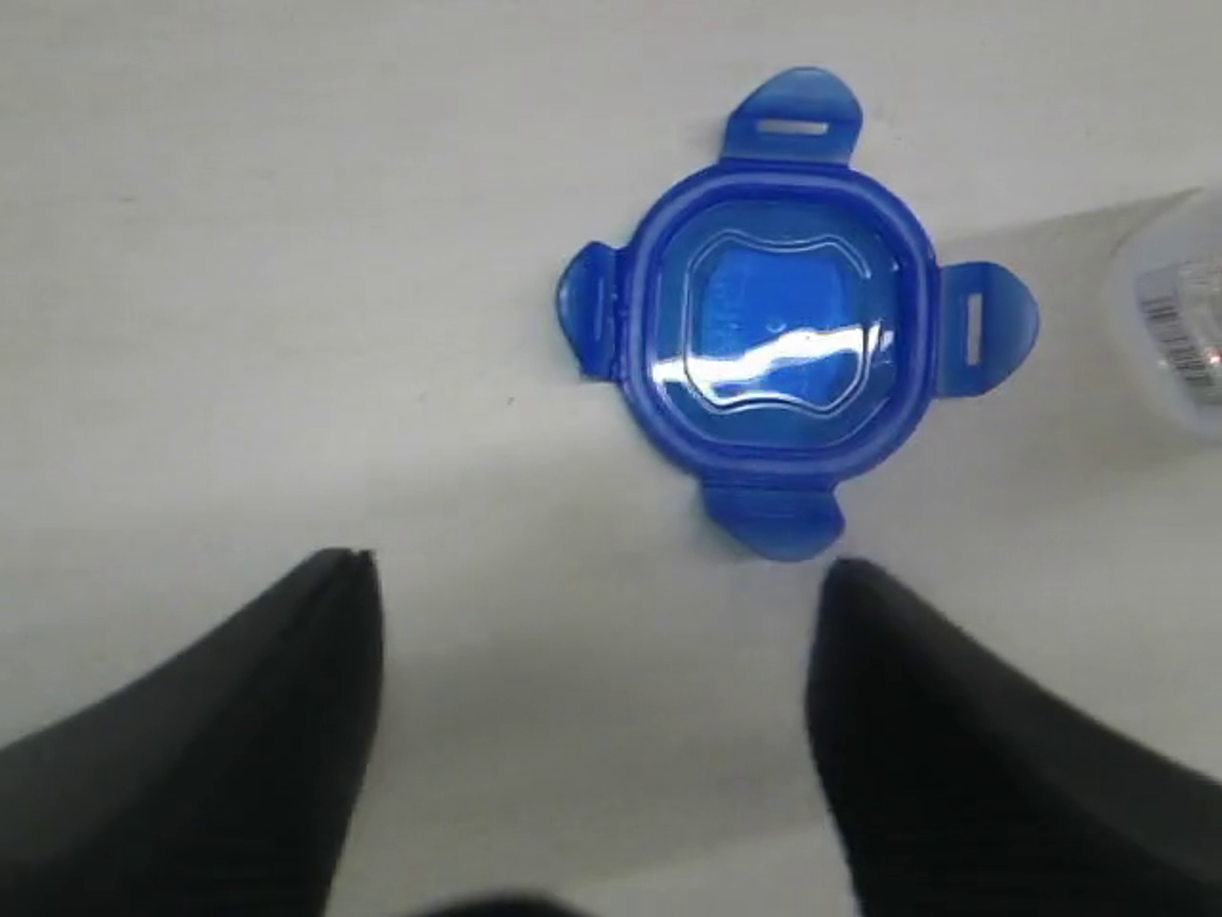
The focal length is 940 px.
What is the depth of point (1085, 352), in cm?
24.3
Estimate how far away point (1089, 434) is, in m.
0.242
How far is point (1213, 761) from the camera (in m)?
0.239
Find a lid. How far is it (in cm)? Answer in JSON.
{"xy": [783, 346], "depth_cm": 23.9}
